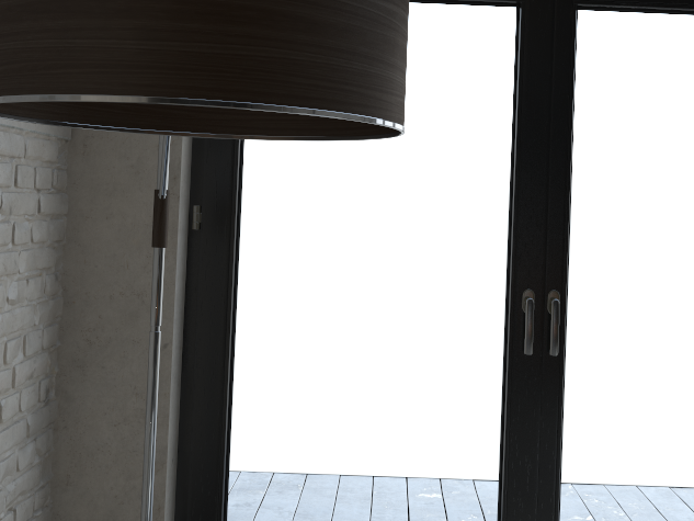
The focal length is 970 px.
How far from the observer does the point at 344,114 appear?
1115mm

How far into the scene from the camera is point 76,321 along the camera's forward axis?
3031 mm

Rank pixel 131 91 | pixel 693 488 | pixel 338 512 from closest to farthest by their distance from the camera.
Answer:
1. pixel 131 91
2. pixel 338 512
3. pixel 693 488

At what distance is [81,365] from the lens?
3036 mm

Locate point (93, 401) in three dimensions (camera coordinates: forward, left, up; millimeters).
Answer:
(3041, 764, -423)

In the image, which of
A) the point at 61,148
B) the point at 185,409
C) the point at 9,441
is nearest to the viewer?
the point at 9,441

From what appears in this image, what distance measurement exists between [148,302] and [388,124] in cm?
196

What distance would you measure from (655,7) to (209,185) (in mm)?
1544

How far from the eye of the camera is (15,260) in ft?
8.62

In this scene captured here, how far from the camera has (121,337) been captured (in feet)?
9.93

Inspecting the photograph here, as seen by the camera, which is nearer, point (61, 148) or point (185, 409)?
point (61, 148)

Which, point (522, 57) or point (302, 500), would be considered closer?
point (522, 57)

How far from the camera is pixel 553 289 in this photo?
309 cm

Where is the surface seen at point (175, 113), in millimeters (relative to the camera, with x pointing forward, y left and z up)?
(1571, 275, 238)

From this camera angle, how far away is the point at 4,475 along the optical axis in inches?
105

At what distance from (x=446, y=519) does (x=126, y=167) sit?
3062 millimetres

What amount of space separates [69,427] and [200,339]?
1.51ft

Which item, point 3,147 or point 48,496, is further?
point 48,496

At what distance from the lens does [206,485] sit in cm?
317

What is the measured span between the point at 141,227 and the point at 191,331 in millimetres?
384

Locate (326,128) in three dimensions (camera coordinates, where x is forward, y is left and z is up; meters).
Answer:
(1.53, 0.03, 0.21)

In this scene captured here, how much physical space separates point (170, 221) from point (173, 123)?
1455 mm

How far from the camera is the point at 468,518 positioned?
502 cm
